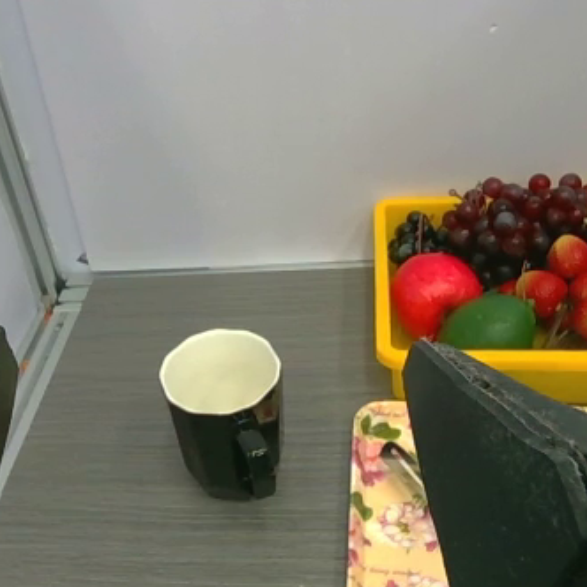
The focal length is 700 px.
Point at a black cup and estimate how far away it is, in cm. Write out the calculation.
Location: (221, 377)
Edge pixels: (221, 329), (221, 497)
Apparent size = 497 - 329 = 168 px
True size ≈ 12.3 cm
Depth = focal length · true size / apparent size = 700 · 12.3 / 168 = 51.2 cm
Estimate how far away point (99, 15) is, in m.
0.65
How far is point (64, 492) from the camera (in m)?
0.55
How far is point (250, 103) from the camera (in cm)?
68.5
